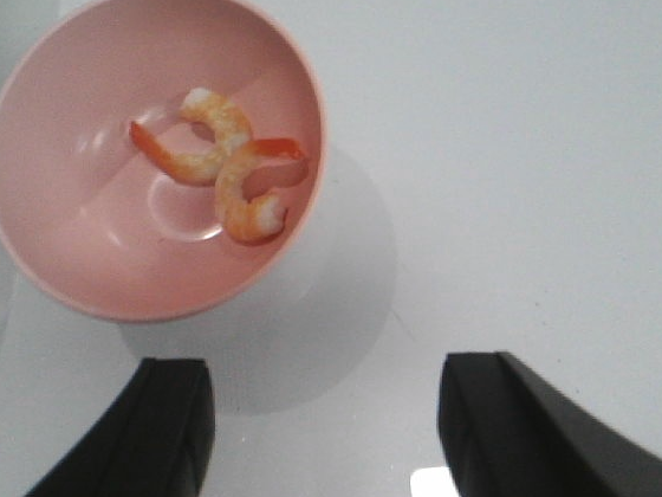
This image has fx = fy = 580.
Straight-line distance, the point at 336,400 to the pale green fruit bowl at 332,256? This photo doesn't show any pale green fruit bowl.
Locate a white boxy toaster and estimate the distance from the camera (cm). I'd need a view that shows the white boxy toaster, and this one doesn't.
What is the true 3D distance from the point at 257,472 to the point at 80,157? Somewhere around 16 cm.
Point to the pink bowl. 82,243
